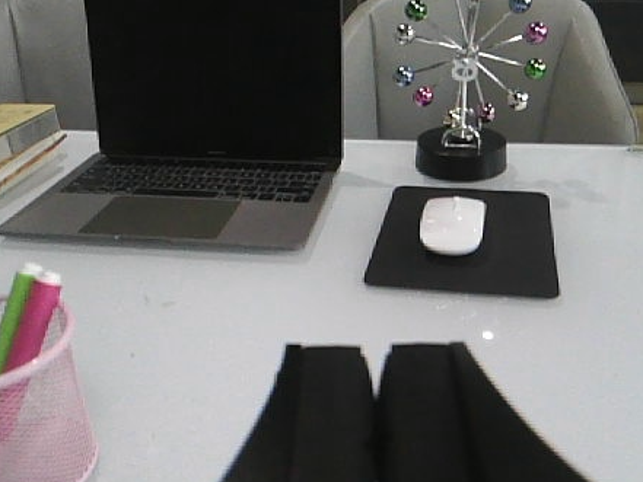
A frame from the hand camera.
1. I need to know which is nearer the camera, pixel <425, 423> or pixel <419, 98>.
pixel <425, 423>
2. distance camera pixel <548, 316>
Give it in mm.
558
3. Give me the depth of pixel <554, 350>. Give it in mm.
522
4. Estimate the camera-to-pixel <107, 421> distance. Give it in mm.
486
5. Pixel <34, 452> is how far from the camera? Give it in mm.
404
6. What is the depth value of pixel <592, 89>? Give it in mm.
924
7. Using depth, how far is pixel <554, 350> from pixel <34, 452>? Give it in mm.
346
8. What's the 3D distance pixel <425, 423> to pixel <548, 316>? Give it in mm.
491
